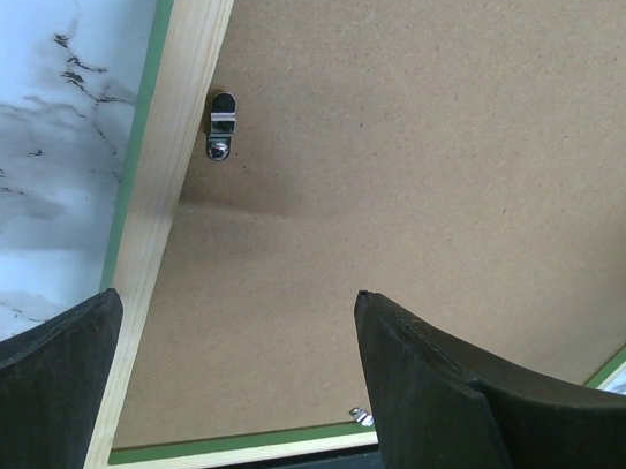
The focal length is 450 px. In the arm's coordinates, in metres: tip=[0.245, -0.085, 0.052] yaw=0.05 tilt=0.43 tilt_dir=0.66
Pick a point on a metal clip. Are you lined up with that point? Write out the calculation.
Metal clip: at (221, 125)
Spot straight below the gripper: (212, 245)
Offset right in the image ≈ 0.005 m
Offset up in the image ≈ 0.050 m
Image right, in the arm's axes = (cos(yaw), sin(yaw)) = (cos(0.05), sin(0.05)) = (0.999, 0.050)
Image up, in the arm's axes = (-sin(yaw), cos(yaw)) = (-0.050, 0.999)
Move = offset right · image right + offset up · image up = 0.005 · (0.999, 0.050) + 0.050 · (-0.050, 0.999) = (0.002, 0.050) m
New position = tip + move = (0.245, -0.085) + (0.002, 0.050) = (0.247, -0.035) m
Distance to move = √(0.002² + 0.050²) = 0.050 m
Lined up (within 0.02 m)? 0.050 ≥ 0.02, so no
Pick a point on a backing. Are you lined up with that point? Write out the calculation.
Backing: at (407, 138)
Spot straight below the gripper: (212, 245)
Offset right in the image ≈ 0.081 m
Offset up in the image ≈ 0.033 m
Image right, in the arm's axes = (cos(yaw), sin(yaw)) = (cos(0.05), sin(0.05)) = (0.999, 0.050)
Image up, in the arm's axes = (-sin(yaw), cos(yaw)) = (-0.050, 0.999)
Move = offset right · image right + offset up · image up = 0.081 · (0.999, 0.050) + 0.033 · (-0.050, 0.999) = (0.079, 0.037) m
New position = tip + move = (0.245, -0.085) + (0.079, 0.037) = (0.324, -0.048) m
Distance to move = √(0.079² + 0.037²) = 0.087 m
Lined up (within 0.02 m)? 0.087 ≥ 0.02, so no
